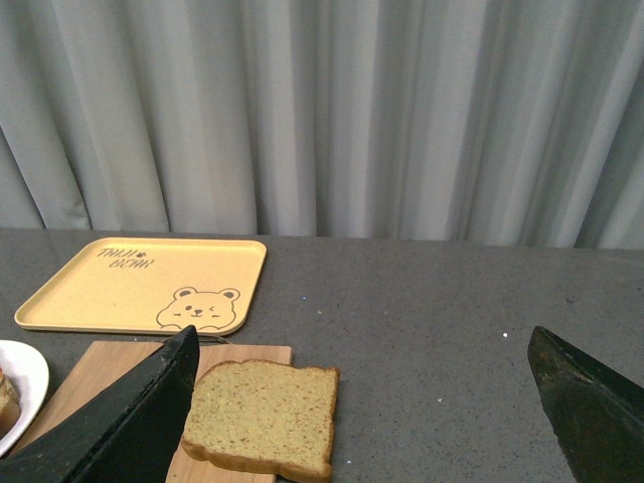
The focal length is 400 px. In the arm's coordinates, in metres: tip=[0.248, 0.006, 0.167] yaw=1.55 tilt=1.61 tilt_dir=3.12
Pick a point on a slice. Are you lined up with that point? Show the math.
Slice: at (260, 418)
Spot straight below the gripper: below the picture
Offset right in the picture ≈ -0.074 m
Offset up in the picture ≈ 0.177 m
Picture right, in the arm's axes = (cos(yaw), sin(yaw)) = (cos(1.55), sin(1.55)) = (0.021, 1.000)
Picture up, in the arm's axes = (-sin(yaw), cos(yaw)) = (-1.000, 0.021)
Move = offset right × picture right + offset up × picture up = -0.074 × (0.021, 1.000) + 0.177 × (-1.000, 0.021) = (-0.179, -0.070) m
Goal = tip + move = (0.248, 0.006) + (-0.179, -0.070) = (0.069, -0.064) m
Length of the move = √((-0.179)² + (-0.070)²) = 0.192 m
Lined up (within 0.02 m)? 0.192 ≥ 0.02, so no
